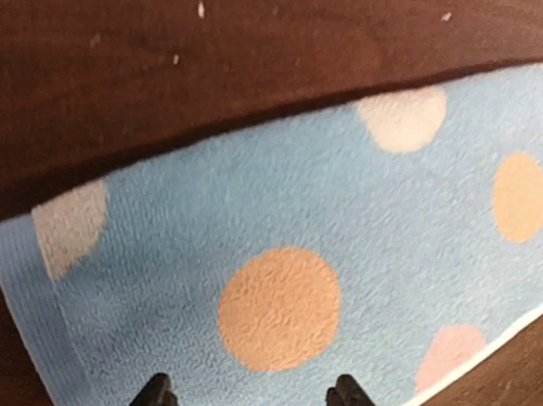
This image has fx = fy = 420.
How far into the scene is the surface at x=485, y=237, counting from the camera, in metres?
Depth: 0.178 metres.
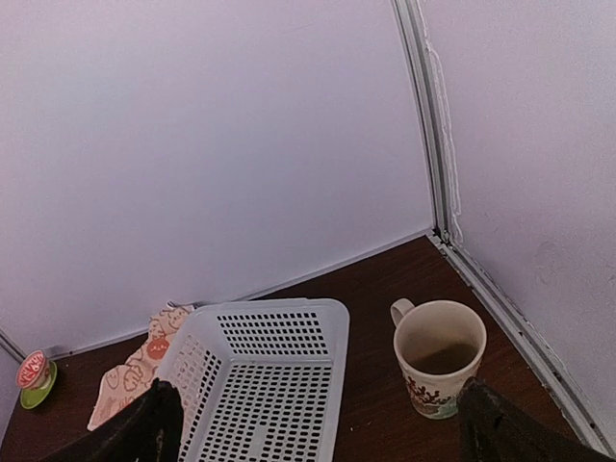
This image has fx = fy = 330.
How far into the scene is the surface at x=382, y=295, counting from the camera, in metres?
Depth: 0.543 metres.
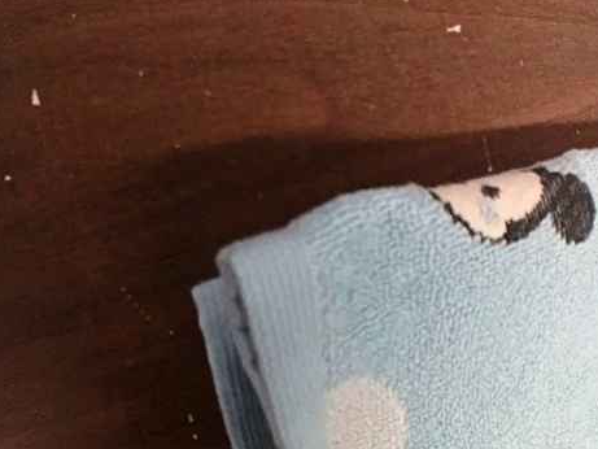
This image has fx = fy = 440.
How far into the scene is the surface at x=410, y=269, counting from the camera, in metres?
Depth: 0.104 metres.
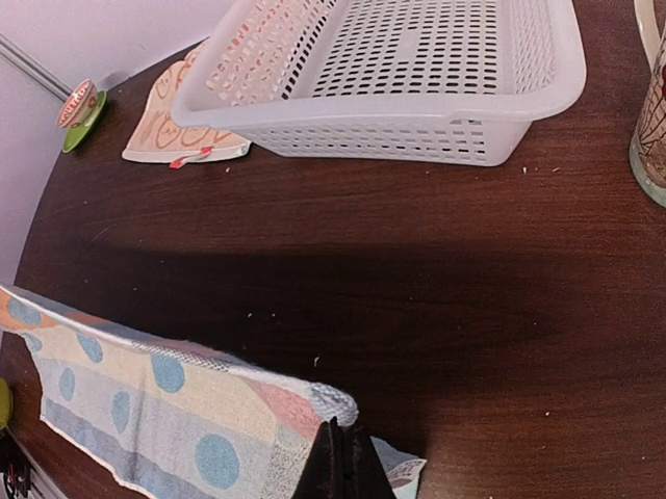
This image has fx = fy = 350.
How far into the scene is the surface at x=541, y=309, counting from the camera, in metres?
Depth: 0.187 metres.
